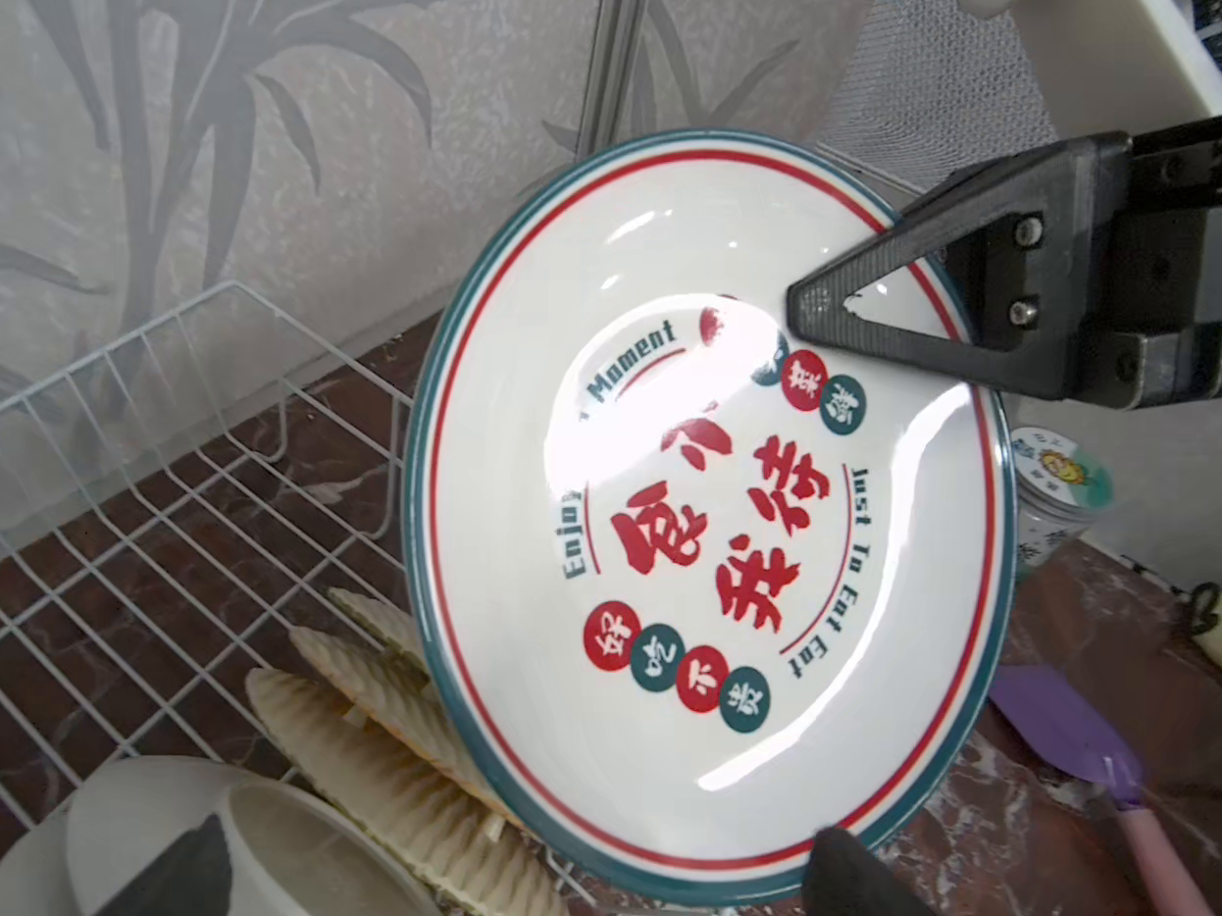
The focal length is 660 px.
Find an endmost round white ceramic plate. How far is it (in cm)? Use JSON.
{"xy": [710, 523], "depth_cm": 20.2}
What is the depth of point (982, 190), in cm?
18.8
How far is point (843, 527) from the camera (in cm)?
21.4
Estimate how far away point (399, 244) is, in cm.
64.5
